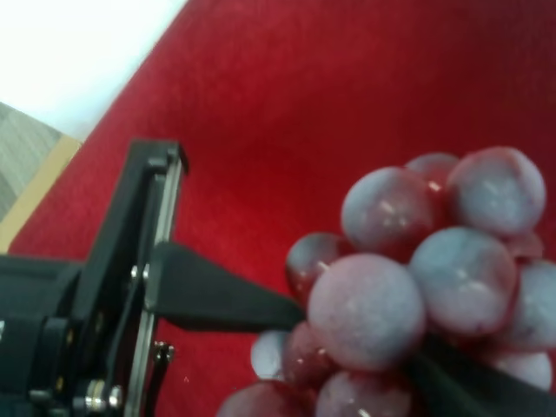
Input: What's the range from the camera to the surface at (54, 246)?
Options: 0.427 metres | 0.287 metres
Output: 0.427 metres
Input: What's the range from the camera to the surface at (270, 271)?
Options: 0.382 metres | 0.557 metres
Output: 0.382 metres
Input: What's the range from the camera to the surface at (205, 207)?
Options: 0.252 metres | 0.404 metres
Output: 0.404 metres
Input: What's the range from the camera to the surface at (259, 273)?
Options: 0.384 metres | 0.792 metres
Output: 0.384 metres
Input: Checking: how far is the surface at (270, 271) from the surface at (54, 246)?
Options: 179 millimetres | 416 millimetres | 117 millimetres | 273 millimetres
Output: 179 millimetres
